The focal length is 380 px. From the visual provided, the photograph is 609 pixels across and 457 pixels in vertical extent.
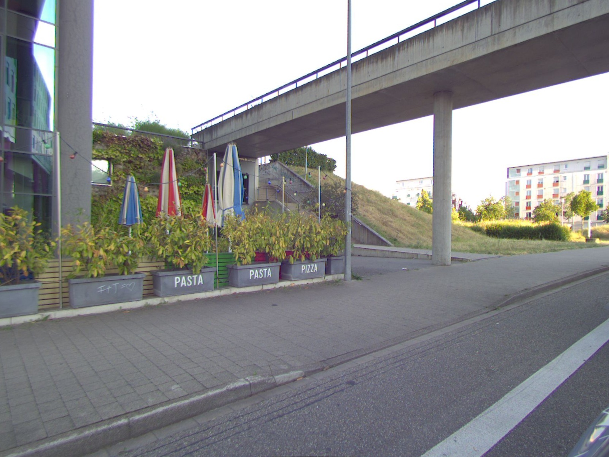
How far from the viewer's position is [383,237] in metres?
20.2

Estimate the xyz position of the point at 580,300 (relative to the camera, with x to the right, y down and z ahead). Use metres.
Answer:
(5.32, 1.33, 7.19)

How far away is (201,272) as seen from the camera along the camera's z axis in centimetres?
679

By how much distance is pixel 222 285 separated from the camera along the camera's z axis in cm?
748

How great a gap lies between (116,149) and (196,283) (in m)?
14.5

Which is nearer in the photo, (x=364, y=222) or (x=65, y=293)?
(x=65, y=293)

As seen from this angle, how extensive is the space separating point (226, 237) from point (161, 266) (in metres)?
1.27

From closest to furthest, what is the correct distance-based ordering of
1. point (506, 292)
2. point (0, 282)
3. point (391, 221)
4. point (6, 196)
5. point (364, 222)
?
point (0, 282) < point (506, 292) < point (6, 196) < point (364, 222) < point (391, 221)

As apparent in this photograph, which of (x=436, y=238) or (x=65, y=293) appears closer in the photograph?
(x=65, y=293)

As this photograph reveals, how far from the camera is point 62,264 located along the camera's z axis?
5.87 metres

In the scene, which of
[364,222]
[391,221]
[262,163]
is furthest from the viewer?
[262,163]

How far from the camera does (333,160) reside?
31888 millimetres

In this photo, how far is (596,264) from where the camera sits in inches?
478

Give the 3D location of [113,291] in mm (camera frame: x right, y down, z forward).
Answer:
(-2920, 920, 5863)

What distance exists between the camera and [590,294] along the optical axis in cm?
772

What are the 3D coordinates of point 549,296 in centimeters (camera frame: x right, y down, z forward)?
(495, 132, 757)

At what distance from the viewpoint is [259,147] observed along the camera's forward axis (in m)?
21.5

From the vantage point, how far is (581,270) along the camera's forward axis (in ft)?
34.8

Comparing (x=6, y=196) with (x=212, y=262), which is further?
(x=6, y=196)

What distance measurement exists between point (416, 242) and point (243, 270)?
45.6 feet

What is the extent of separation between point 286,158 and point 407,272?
19347 millimetres

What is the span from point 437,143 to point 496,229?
93.0ft

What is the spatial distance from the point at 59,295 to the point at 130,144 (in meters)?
14.9
